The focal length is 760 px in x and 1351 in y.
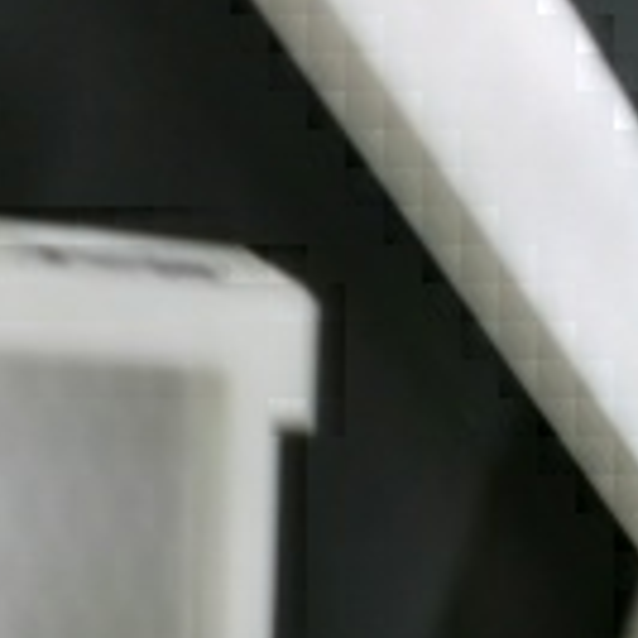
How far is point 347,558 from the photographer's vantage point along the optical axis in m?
0.127

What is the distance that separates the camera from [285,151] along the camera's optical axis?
0.394 feet

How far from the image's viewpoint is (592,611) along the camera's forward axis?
0.140 meters

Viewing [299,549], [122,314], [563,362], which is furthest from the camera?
[299,549]

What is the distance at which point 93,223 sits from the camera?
0.375 feet

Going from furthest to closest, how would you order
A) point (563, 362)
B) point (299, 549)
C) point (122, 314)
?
point (299, 549) > point (563, 362) > point (122, 314)

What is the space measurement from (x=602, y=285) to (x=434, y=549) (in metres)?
0.043

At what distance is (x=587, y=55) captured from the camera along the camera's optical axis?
98 millimetres

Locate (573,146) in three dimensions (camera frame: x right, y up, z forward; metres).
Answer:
(0.033, 0.013, 0.099)

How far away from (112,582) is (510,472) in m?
0.068

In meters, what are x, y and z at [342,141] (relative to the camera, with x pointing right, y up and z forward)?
(0.004, 0.016, 0.122)

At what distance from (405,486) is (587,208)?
0.142ft

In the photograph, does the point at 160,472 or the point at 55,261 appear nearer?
the point at 55,261

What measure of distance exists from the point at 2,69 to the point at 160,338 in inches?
1.97

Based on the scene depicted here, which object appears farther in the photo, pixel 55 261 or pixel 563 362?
pixel 563 362

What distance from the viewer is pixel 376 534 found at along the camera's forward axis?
0.128 metres

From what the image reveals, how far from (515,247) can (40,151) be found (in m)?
0.067

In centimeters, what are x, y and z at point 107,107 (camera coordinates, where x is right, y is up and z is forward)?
(-3.1, 1.7, 11.4)

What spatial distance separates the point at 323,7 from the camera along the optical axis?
9.4 centimetres

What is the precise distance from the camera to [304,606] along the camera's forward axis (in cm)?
12.6

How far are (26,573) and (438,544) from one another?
2.62 inches

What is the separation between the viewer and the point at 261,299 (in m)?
0.077
